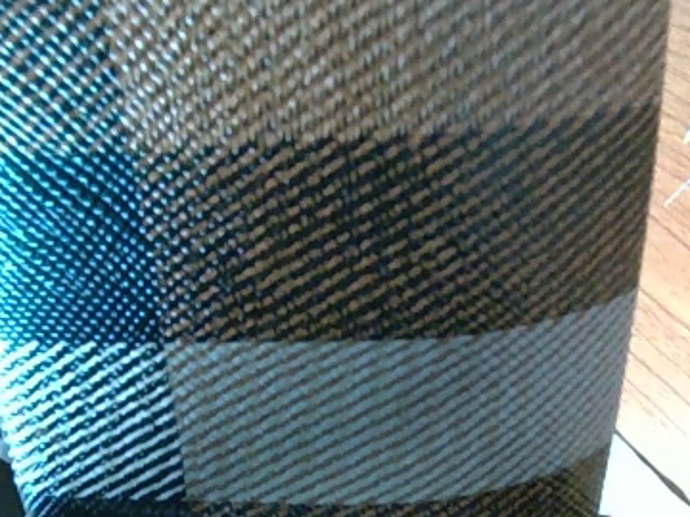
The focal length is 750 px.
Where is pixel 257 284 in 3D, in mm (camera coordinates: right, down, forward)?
(-7, 2, 61)

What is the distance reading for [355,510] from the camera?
0.067 metres

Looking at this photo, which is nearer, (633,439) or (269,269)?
(269,269)

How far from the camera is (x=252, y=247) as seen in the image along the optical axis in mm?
60

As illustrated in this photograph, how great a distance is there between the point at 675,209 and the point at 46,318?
0.213 metres

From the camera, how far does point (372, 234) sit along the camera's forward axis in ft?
0.198

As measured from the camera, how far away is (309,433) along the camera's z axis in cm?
6.5

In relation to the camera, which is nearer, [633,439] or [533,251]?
[533,251]

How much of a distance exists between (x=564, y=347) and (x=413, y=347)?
1.4 cm

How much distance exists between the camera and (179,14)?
0.055 m

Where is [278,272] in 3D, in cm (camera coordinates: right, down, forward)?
(-0.5, 0.1, 6.1)

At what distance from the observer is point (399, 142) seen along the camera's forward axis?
0.059 meters

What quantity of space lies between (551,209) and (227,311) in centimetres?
2.8

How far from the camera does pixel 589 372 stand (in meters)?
0.069

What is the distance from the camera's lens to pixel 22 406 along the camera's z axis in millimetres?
66

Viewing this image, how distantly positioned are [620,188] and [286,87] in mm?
29

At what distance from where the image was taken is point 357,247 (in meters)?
0.061

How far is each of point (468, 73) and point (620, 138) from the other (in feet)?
0.048

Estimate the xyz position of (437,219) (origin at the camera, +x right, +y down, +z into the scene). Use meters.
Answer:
(0.007, -0.003, 0.060)

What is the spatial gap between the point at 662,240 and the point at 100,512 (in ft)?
0.682
